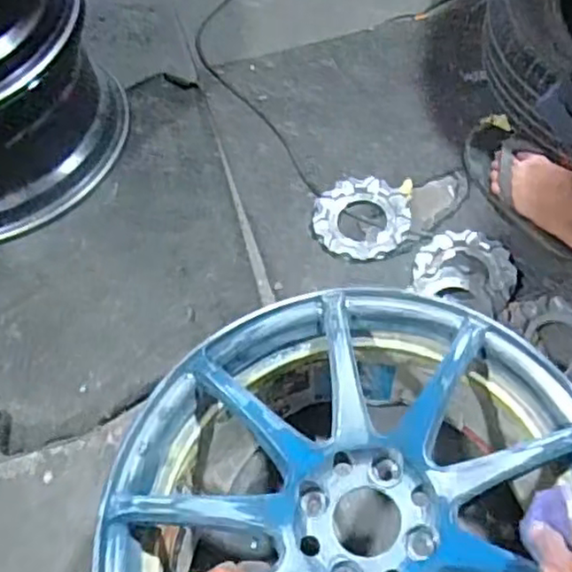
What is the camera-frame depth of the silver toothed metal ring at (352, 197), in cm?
93.7
